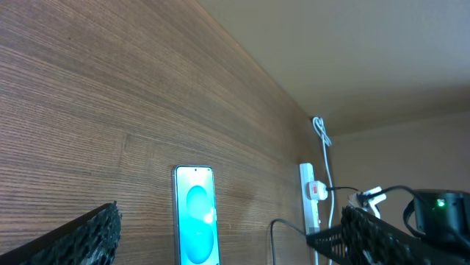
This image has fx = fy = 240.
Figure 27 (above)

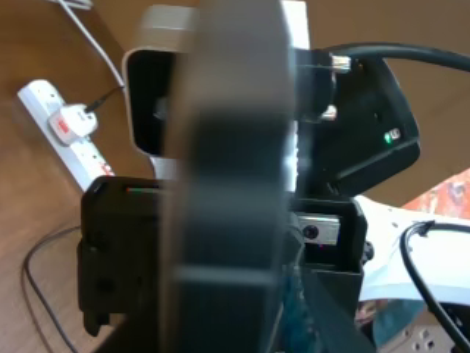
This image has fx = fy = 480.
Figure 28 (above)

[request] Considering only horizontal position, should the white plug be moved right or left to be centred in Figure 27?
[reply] Left.
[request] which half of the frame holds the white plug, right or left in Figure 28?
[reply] Left.
